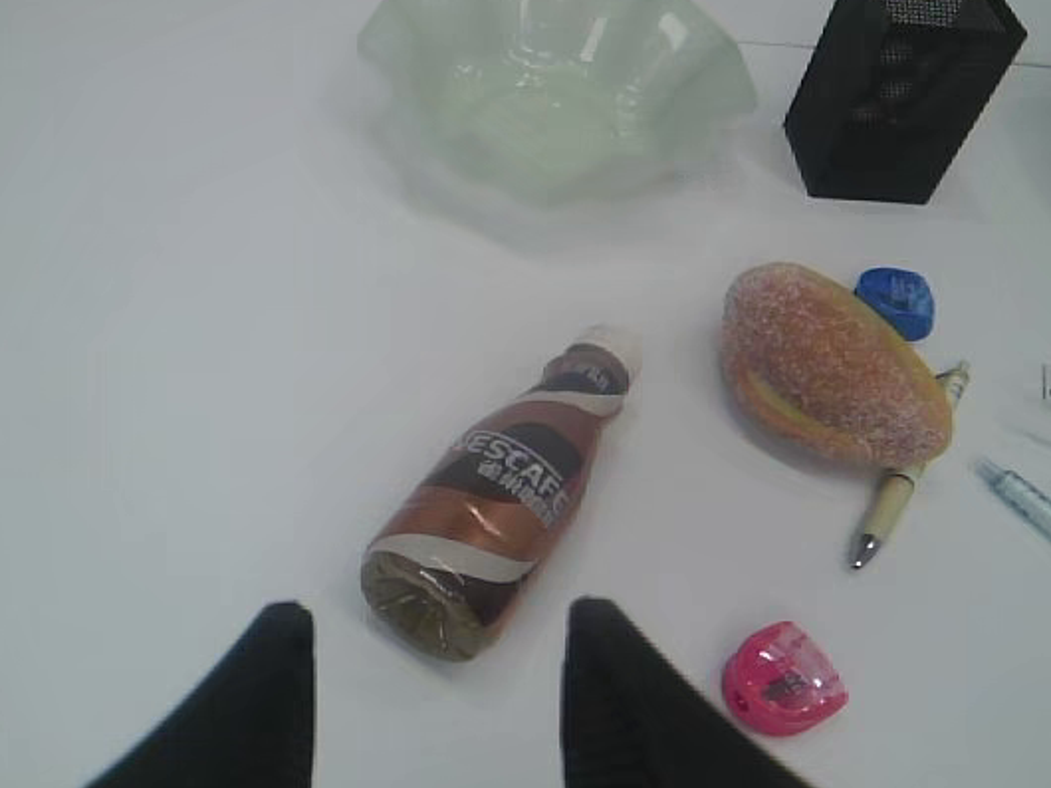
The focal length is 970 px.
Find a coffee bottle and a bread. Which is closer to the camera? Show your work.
Coffee bottle: pixel (504, 501), depth ≈ 35.1 cm
Bread: pixel (829, 360), depth ≈ 40.9 cm
Comparison: 35.1 < 40.9
Closer: coffee bottle
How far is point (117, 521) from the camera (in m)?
0.40
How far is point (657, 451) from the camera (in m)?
0.44
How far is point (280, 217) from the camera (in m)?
0.52
